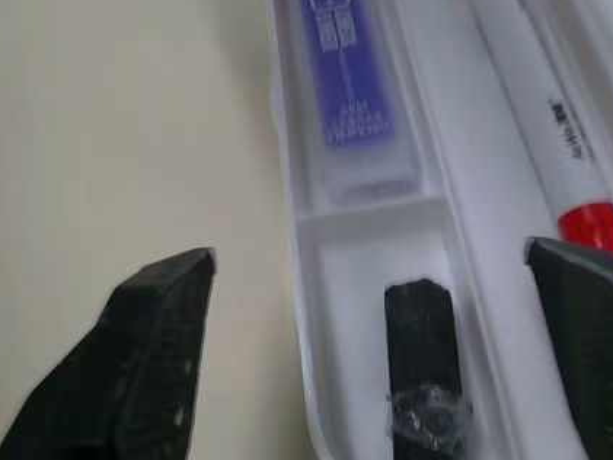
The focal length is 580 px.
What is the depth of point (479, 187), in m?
0.15
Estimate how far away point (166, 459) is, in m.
0.07
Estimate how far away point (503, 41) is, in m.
0.17
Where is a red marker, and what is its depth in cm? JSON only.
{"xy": [581, 204], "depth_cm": 14.4}
